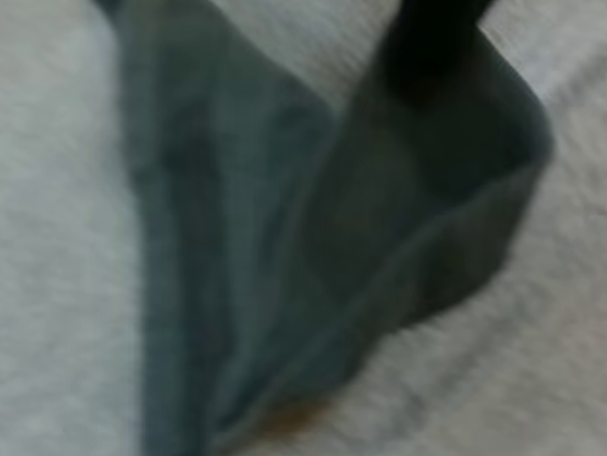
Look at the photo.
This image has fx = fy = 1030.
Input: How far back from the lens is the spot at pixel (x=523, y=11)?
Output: Roughly 458 mm
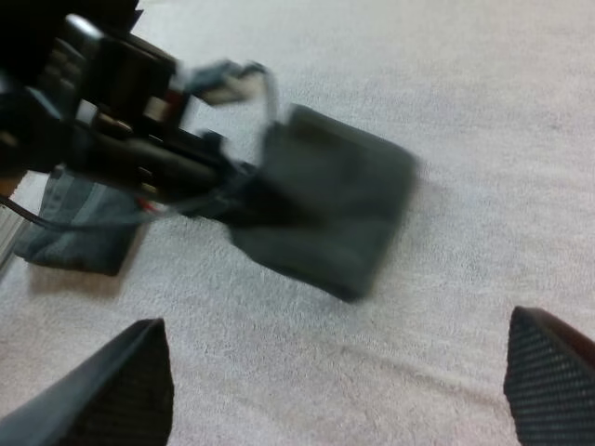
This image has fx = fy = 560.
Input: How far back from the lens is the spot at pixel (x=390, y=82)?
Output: Roughly 615 mm
